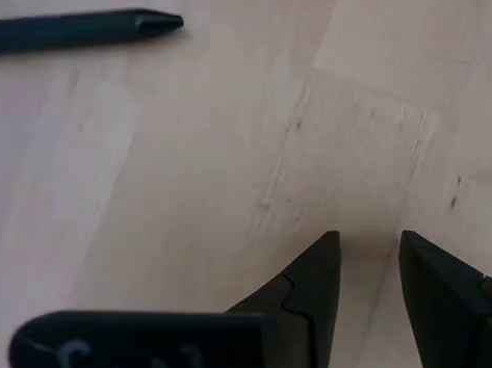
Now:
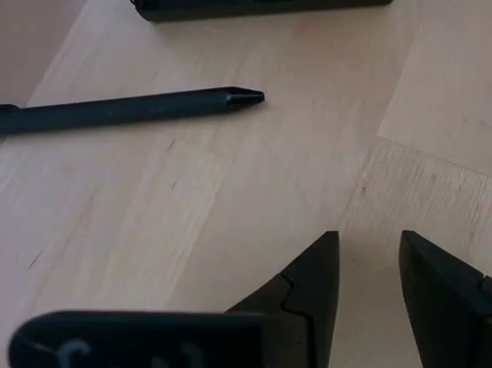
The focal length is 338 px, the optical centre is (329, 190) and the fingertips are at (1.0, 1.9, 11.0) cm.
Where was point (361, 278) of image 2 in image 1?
[298, 219]
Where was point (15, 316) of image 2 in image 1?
out of view
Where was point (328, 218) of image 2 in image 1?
[260, 159]
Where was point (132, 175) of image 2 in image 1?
[29, 115]
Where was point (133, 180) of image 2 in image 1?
[31, 120]
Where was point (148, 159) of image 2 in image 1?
[47, 96]
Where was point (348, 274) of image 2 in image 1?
[284, 216]
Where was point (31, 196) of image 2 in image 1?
out of view
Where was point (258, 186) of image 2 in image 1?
[181, 125]
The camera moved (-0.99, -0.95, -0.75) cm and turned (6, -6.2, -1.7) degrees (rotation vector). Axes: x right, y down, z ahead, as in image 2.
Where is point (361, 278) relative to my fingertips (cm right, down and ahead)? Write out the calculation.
Match in image 1: (298, 219)
Lens distortion: small
Corrected for the turn = (298, 219) rotated by (-6, 6.2, 1.7) degrees = (333, 255)
Parallax in x = 333 - 361 = -28 px
Pixels from centre = 333 - 329 = 4 px
Depth = (focal length * move right - pixels from centre * move ahead) / parallax = (338 * (-0.99) - 4 * (-0.75)) / (-28) = (-334.62 - (-3)) / (-28) = -331.62 / (-28) = 11.8 cm
Right of the camera = (x - centre x) * depth / focal length = (361 - 329) * 11.8 / 338 = 1.1 cm
Down from the camera = (y - centre y) * depth / focal length = (278 - 190) * 11.8 / 338 = 3.1 cm
From the fingertips = (right, down, depth) - fingertips = (1.1, 3.1, 11.8) - (1.0, 1.9, 11.0) = (0.1, 1.2, 0.8) cm
Between the fingers? maybe
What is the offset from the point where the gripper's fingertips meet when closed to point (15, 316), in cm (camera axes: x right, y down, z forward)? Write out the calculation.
Match in image 1: out of view, so can't triangulate
Estimated depth ~ 12.1 cm
Right of the camera ~ -11.4 cm
Down from the camera ~ 4.6 cm
From the fingertips = (right, down, depth) - fingertips = (-11.4, 4.6, 12.1) - (1.0, 1.9, 11.0) = (-12.4, 2.7, 1.1) cm
Between the fingers? no
